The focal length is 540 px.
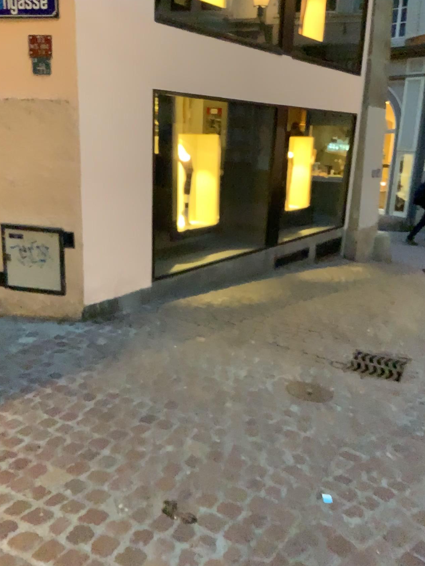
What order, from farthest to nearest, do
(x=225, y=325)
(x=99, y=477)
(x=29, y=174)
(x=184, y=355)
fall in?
(x=225, y=325) > (x=29, y=174) > (x=184, y=355) > (x=99, y=477)

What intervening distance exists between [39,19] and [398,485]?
3735mm

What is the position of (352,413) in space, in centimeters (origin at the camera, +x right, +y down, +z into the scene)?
(80, 74, 307)

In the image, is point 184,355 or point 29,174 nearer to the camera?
point 184,355

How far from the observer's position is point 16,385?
10.4ft

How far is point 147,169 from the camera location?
452 cm

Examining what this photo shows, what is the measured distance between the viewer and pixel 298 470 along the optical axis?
245cm

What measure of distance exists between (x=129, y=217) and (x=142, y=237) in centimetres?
24

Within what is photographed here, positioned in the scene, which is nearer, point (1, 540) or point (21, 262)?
point (1, 540)

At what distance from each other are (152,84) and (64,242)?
1.49 metres

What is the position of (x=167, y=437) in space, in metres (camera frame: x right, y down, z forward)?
(-0.22, 0.77, 2.67)

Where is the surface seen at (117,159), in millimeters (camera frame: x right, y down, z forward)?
(-760, -982, 4287)

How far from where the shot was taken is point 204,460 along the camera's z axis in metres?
2.49

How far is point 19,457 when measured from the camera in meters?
2.42

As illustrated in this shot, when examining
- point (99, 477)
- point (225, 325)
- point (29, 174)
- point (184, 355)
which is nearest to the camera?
point (99, 477)

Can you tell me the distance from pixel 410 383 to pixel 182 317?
1907mm

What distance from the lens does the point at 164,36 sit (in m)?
4.47

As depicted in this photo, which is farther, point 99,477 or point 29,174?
point 29,174

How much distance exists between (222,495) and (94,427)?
82 cm

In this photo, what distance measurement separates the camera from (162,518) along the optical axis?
2.06 metres

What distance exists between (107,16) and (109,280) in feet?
6.62

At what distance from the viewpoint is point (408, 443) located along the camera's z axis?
2.74 metres

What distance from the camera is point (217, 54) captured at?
195 inches
